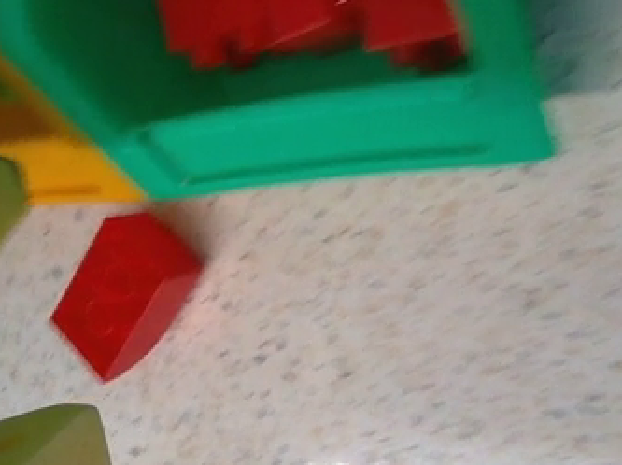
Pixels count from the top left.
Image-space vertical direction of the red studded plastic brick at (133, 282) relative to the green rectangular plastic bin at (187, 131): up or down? Down.
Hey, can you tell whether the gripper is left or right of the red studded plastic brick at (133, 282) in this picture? Right.
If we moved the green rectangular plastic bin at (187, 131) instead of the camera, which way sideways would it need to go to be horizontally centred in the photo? Right.
